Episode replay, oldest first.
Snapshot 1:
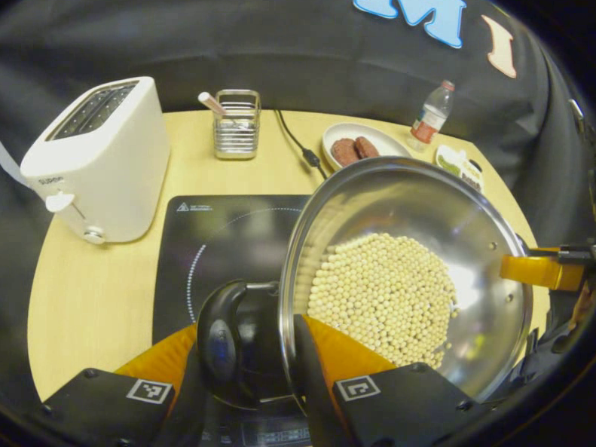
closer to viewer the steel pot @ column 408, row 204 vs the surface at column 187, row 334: the surface at column 187, row 334
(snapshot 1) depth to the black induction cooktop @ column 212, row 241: 0.245 m
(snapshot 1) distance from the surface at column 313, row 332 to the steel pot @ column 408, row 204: 0.192 m
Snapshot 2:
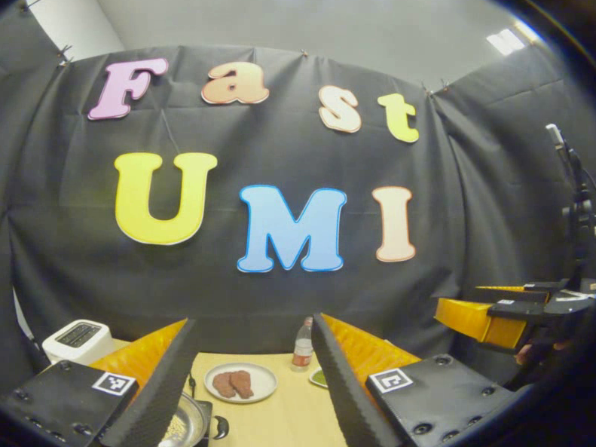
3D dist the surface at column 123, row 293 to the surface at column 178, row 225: 0.337 m
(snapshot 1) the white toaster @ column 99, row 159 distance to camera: 0.147 m
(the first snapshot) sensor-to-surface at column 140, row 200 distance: 0.233 m
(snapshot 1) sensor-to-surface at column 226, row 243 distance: 0.248 m
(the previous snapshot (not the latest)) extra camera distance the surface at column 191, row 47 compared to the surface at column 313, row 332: 0.188 m
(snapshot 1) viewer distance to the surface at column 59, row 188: 0.137 m
